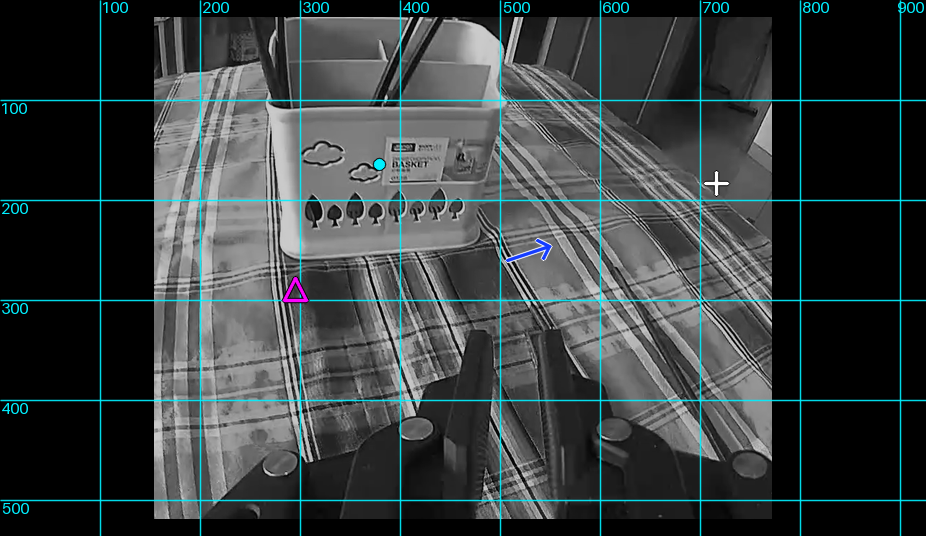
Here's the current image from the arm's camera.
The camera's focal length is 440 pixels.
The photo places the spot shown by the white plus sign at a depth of 209.9 centimeters.
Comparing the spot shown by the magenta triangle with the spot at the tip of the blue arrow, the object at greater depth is the spot at the tip of the blue arrow.
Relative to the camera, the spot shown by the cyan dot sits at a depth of 26.6 centimeters.
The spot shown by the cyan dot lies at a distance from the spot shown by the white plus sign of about 235.3 centimeters.
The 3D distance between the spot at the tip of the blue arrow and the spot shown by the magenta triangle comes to 19.0 centimeters.
